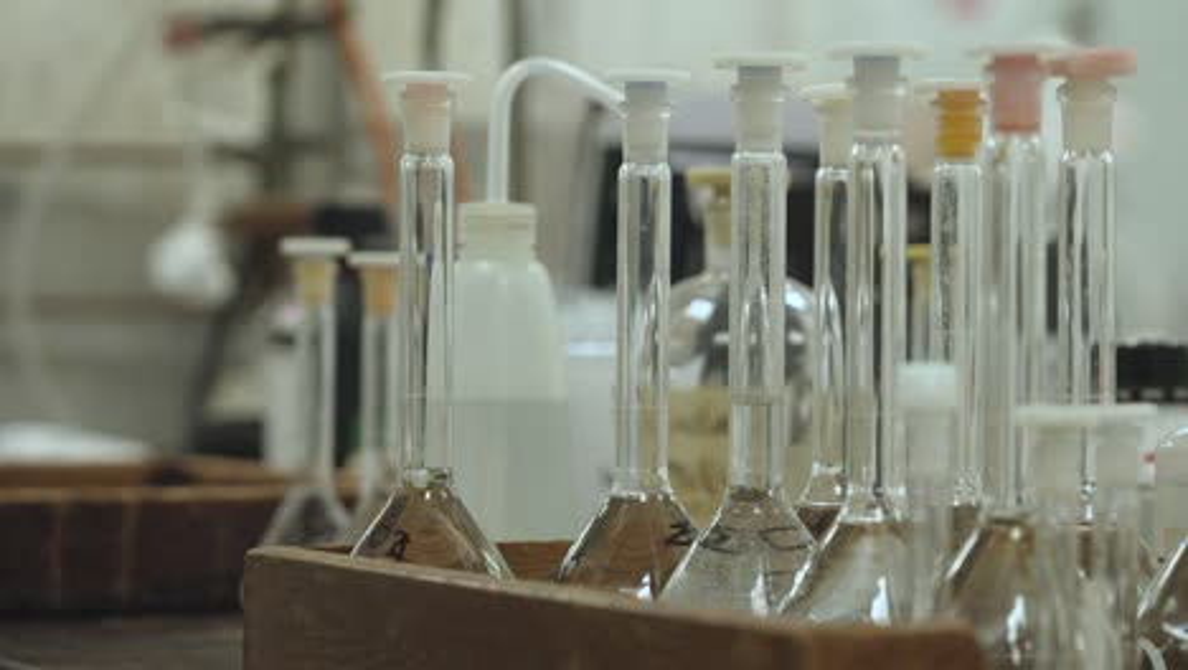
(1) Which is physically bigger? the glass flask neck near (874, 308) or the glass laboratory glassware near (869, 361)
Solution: It'd be the glass laboratory glassware.
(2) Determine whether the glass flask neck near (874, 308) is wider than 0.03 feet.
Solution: yes
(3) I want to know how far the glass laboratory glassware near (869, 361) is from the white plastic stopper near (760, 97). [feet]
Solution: Just about 0.4 feet.
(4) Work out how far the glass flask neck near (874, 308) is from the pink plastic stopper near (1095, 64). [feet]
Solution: ~0.4 feet
